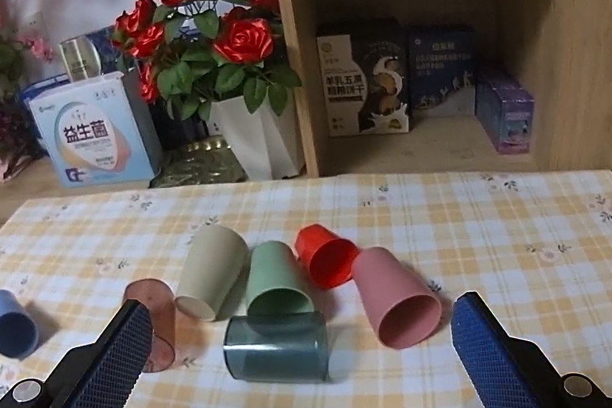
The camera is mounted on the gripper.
The span of the beige cup near column 212, row 271 along its longest direction is 5 inches.
The vector from the beige cup near column 212, row 271 to the blue cup near column 10, row 324 has a length of 13 inches.
The blue cup near column 10, row 324 sits 18 inches from the camera.
The red cup near column 326, row 254 lies at a distance from the green cup near column 277, row 281 of about 4 inches.
From the pink cup near column 396, row 298 to the potted red rose plant near column 232, row 67 it is 16 inches.
The red cup near column 326, row 254 sits 19 inches from the camera.
